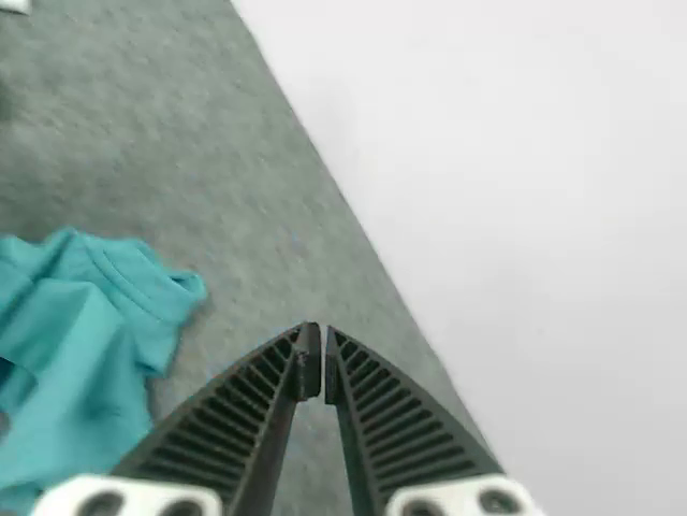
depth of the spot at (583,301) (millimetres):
431
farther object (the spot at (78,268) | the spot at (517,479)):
spot at (517,479)
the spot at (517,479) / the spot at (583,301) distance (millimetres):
249
